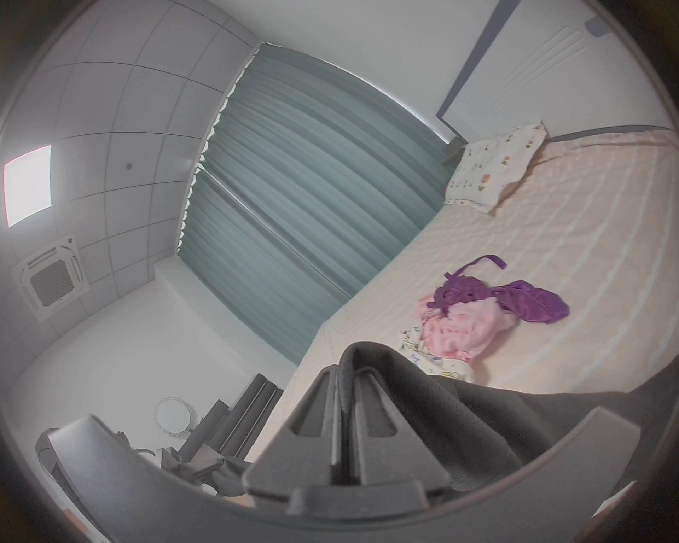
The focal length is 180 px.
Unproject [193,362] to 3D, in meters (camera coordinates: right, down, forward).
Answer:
(-2.079, 1.294, 2.019)

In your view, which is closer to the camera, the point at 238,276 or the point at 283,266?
the point at 283,266

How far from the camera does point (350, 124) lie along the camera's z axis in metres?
1.33

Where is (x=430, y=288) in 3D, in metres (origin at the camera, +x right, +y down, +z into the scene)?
(0.336, 0.059, 0.629)

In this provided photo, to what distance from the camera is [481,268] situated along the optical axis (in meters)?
0.45

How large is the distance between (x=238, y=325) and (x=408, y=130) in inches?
127.74

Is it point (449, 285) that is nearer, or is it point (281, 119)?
point (449, 285)

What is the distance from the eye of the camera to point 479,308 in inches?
10.95

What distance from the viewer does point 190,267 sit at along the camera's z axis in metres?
2.58

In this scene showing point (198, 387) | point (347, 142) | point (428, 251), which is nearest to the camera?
point (428, 251)

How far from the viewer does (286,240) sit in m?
1.91

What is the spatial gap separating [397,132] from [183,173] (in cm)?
252.8

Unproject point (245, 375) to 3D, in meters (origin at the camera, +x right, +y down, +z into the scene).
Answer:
(-1.419, 1.578, 2.378)

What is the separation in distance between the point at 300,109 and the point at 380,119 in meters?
0.75

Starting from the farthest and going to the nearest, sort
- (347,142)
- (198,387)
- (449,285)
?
(198,387)
(347,142)
(449,285)

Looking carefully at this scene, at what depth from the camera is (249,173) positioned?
1.71m

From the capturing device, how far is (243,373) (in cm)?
239.0

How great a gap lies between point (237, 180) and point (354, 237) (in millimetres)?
1461

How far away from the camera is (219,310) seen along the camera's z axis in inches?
99.90

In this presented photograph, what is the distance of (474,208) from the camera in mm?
692

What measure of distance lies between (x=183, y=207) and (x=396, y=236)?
2.90 meters

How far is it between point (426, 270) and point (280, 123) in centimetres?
185.8
